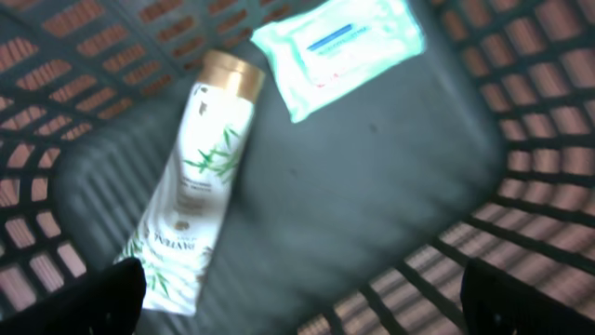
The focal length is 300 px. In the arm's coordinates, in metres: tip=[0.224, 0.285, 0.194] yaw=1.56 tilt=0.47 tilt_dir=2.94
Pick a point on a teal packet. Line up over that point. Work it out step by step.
Teal packet: pixel (329, 47)
Going straight down, the gripper lands at: (278, 207)
Error right in the picture ≈ 0.040 m
Error up in the picture ≈ 0.133 m
Picture right, in the arm's axes = (cos(yaw), sin(yaw)) = (cos(1.56), sin(1.56)) = (0.011, 1.000)
Picture up, in the arm's axes = (-sin(yaw), cos(yaw)) = (-1.000, 0.011)
Move = error right * picture right + error up * picture up = 0.040 * (0.011, 1.000) + 0.133 * (-1.000, 0.011) = (-0.133, 0.041) m
Target = tip + move = (0.224, 0.285) + (-0.133, 0.041) = (0.091, 0.326) m
Length of the move = sqrt((-0.133)^2 + 0.041^2) = 0.139 m
Lined up to begin with (within 0.02 m)? 0.139 >= 0.02, so no
